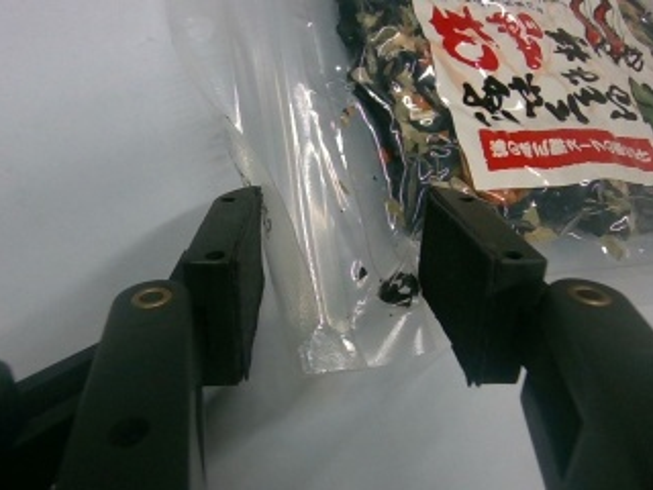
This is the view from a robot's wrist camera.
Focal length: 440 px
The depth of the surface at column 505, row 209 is 12.6 centimetres.
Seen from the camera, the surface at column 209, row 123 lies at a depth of 11.5 centimetres.
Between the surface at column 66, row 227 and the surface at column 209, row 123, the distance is 4.3 centimetres.
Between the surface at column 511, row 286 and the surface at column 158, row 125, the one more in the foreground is the surface at column 511, row 286.
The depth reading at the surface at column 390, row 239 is 11.0 centimetres.
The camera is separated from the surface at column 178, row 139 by 11.1 centimetres.
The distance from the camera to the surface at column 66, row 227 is 9.5 centimetres.
